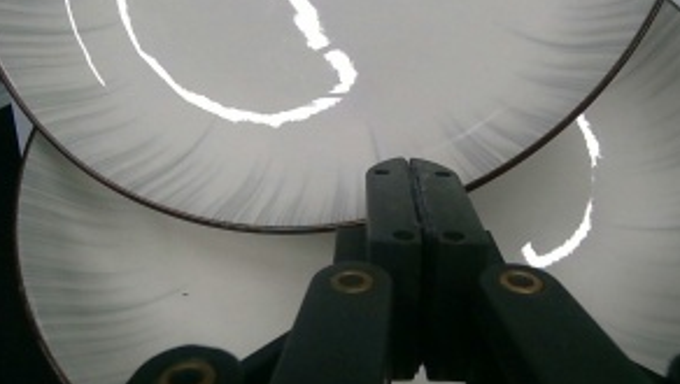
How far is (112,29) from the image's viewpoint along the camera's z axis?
168 mm

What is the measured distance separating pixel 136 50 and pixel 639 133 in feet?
0.51

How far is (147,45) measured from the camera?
0.553ft

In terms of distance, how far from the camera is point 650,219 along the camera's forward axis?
0.414ft

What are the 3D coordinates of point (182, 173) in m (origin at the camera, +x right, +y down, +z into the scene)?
(-0.044, -0.005, 0.145)

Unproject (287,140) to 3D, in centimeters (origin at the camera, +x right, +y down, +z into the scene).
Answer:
(-1.6, -1.6, 15.5)

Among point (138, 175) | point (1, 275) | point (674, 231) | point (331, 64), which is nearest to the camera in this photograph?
point (674, 231)

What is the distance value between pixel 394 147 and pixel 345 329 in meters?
0.09

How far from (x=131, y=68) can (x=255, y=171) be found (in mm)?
59

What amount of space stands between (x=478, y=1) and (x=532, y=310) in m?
0.13

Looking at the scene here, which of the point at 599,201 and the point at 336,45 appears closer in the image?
the point at 599,201

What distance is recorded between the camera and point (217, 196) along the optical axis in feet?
0.46

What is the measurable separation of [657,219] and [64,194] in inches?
6.20

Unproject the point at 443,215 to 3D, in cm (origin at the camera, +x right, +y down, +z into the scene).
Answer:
(1.7, 0.4, 8.2)

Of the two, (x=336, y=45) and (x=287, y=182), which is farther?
(x=336, y=45)

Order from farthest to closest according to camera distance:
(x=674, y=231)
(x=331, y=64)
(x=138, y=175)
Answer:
(x=331, y=64), (x=138, y=175), (x=674, y=231)

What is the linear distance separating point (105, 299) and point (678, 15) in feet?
0.54

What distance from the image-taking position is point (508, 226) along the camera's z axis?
13.7cm

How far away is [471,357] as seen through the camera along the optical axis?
2.97 inches

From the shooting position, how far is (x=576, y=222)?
0.14 metres

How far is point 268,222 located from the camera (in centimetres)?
13.3

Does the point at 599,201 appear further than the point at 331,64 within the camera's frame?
No

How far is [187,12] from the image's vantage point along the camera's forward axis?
168 millimetres
